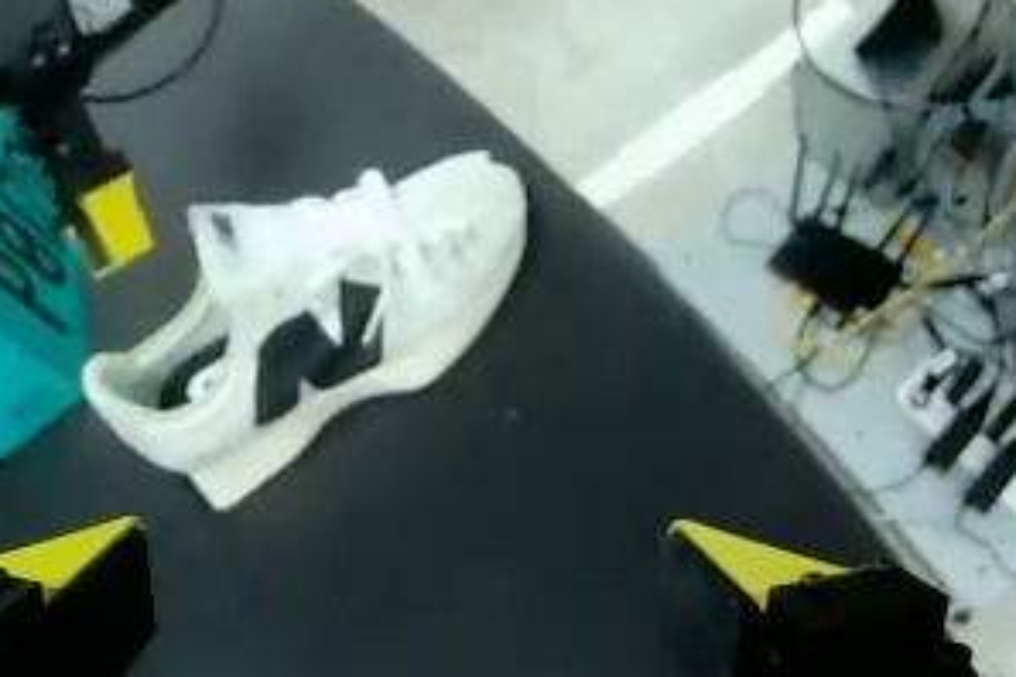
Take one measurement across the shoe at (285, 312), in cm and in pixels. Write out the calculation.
Physical size ≈ 28.1 cm
Endpoints: (107, 423), (514, 171)
Size in pixels = √((514 − 107)² + (423 − 171)²) = 479 px
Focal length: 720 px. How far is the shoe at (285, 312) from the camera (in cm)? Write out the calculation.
Distance = focal length × physical size / size in pixels = 720 × 28.1 / 479 = 42.2 cm
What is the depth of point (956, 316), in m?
0.842
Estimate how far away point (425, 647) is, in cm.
33.5
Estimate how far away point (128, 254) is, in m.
0.325
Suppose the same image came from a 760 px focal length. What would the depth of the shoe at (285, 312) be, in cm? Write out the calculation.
Distance = focal length × physical size / size in pixels = 760 × 28.1 / 479 = 44.6 cm
